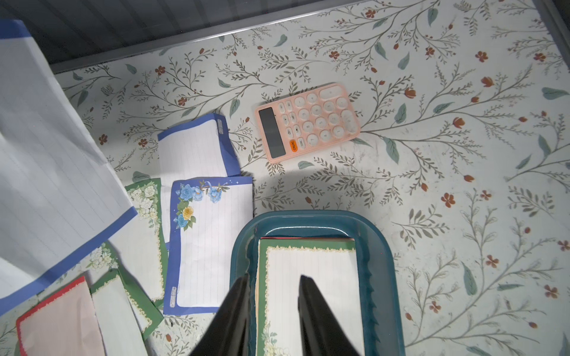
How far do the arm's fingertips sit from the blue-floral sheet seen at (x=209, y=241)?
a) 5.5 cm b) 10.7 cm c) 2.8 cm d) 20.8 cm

d)

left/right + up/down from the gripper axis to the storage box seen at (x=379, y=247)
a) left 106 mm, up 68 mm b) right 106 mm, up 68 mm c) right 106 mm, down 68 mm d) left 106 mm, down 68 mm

c)

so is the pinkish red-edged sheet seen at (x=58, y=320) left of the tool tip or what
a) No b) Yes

b)

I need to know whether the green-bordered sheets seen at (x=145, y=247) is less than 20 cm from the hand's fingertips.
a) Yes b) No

b)

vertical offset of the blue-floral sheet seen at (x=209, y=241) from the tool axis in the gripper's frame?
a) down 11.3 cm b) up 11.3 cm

a)

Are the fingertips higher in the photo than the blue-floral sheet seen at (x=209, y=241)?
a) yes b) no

b)

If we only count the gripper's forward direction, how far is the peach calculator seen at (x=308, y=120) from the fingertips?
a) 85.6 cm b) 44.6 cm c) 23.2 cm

c)

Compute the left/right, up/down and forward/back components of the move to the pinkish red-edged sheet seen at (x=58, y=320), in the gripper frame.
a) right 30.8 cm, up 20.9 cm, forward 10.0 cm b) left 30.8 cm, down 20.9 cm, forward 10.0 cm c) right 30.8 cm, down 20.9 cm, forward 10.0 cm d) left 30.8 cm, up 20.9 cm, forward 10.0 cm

b)

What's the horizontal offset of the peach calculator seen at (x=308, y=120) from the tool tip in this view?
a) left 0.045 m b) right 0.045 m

b)

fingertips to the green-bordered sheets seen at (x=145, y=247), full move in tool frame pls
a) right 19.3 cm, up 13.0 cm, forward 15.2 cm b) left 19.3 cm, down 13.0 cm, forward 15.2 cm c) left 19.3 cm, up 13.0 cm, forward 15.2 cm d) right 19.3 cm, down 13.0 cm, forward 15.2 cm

b)

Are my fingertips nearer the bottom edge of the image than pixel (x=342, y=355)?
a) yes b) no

b)

